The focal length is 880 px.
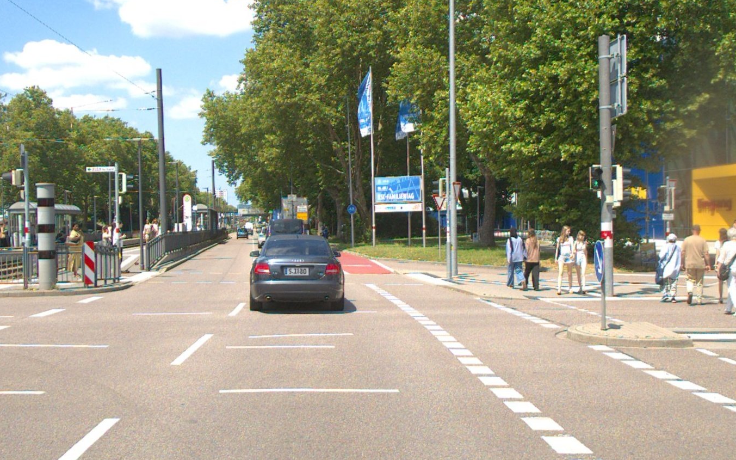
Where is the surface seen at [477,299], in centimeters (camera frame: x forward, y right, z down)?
(1997, 247, 150)

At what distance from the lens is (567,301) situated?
19938mm

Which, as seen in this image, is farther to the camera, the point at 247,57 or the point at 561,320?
the point at 247,57

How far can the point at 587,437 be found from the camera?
21.0ft

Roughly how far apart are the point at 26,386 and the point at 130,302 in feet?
32.7

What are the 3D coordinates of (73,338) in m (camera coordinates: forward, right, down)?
(12.16, -4.13, 1.44)

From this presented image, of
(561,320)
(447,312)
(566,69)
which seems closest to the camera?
(561,320)

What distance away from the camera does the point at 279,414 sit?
23.6ft

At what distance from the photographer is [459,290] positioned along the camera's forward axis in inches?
908

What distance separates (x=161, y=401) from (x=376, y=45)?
5005 cm

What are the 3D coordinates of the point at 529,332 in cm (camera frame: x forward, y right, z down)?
(1326, 241, 146)

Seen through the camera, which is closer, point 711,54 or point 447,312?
point 447,312

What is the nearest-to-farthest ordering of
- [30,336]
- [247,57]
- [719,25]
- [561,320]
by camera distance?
[30,336] < [561,320] < [719,25] < [247,57]

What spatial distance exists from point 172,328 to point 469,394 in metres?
6.55

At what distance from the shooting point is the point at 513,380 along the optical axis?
9.07 metres

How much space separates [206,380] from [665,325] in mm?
7415

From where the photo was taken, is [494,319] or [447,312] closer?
[494,319]

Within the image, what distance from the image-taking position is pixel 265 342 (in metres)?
11.9

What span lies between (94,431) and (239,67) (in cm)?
6023

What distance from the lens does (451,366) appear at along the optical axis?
389 inches

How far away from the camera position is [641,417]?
23.7 ft

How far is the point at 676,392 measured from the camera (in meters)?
8.50

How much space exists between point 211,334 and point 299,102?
43.6 meters
